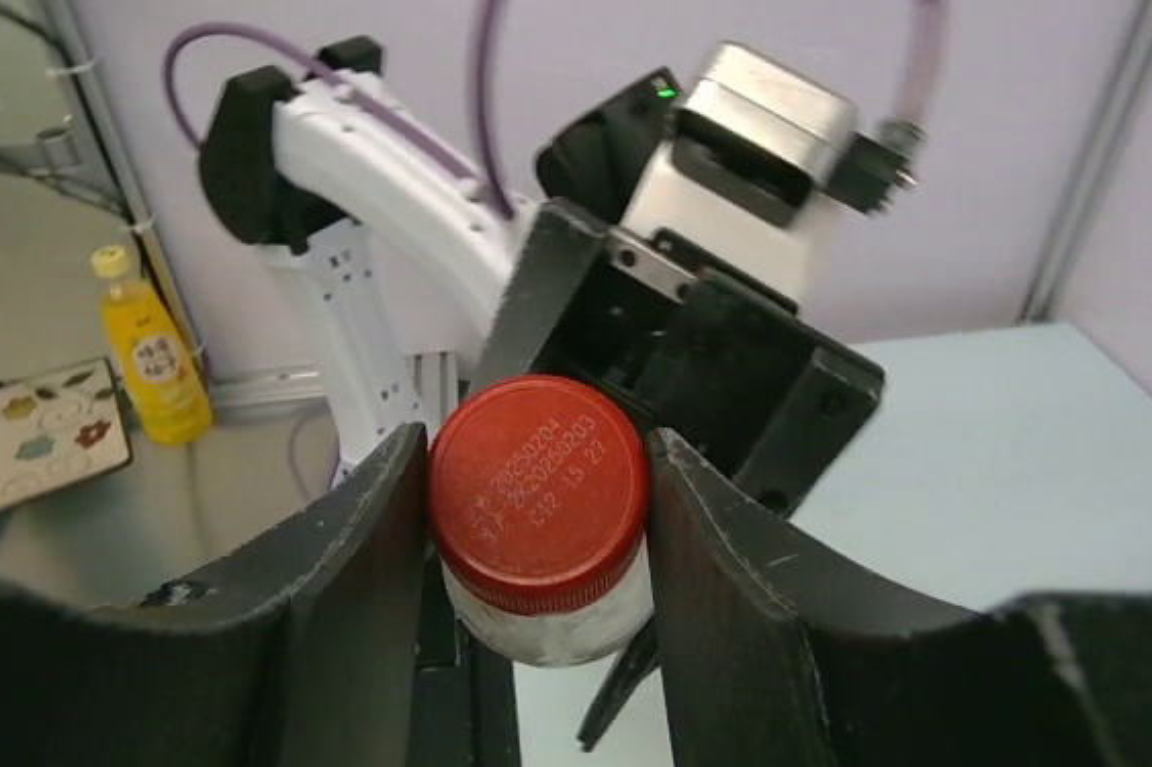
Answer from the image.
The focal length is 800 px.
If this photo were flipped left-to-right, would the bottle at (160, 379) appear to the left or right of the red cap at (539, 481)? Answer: right
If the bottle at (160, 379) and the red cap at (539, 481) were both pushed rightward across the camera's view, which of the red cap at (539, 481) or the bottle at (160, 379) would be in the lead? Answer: the red cap
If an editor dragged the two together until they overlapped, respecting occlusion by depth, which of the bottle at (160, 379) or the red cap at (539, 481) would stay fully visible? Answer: the red cap
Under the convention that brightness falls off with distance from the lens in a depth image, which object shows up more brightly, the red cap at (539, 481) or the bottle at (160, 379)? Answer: the red cap
